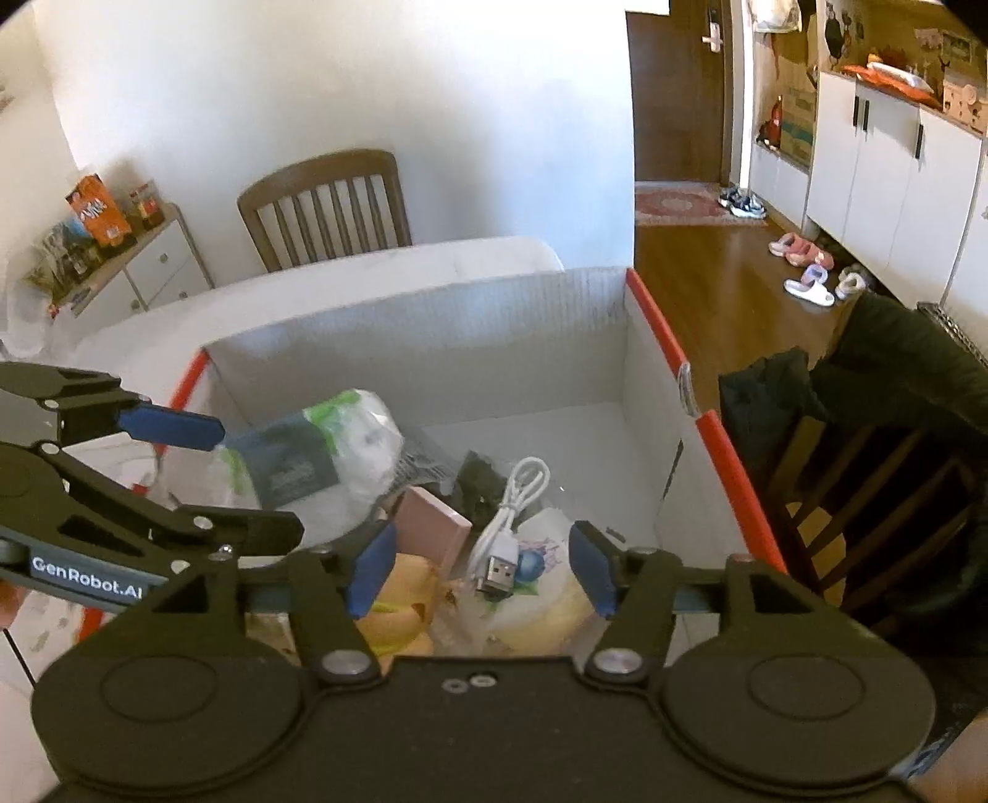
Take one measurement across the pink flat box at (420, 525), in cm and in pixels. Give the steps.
Actual size ≈ 4.0 cm
Edge pixels: (396, 511), (462, 550)
Size in pixels = sqrt((462 - 396)^2 + (550 - 511)^2) = 77 px
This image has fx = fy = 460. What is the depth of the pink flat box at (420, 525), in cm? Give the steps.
Distance = focal length * actual size / size in pixels = 460 * 4.0 / 77 = 23.9 cm
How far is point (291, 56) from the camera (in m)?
0.773
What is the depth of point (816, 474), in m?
0.480
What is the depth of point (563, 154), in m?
1.014
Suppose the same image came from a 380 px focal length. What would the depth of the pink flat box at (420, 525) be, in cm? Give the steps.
Distance = focal length * actual size / size in pixels = 380 * 4.0 / 77 = 19.7 cm
